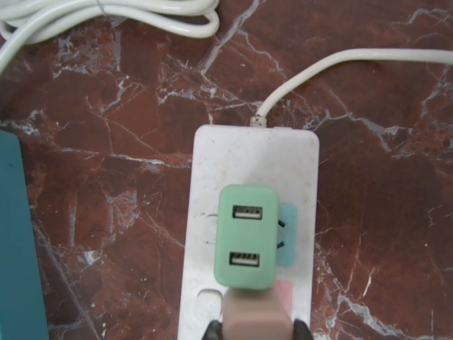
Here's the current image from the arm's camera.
If the items were numbered upward starting from the bottom of the picture, which of the white strip or the beige plug at (x=256, y=312) gets the larger number?
Answer:
The white strip.
If the camera's near clipping plane were pushed steadily outward, which of the white strip or the green plug at (x=246, y=238) would get clipped first?
Answer:
The green plug.
Treating the image as a 2D array with row 0 at the bottom, is the beige plug at (x=256, y=312) in a higher-numbered row than the white strip?
Answer:
No.
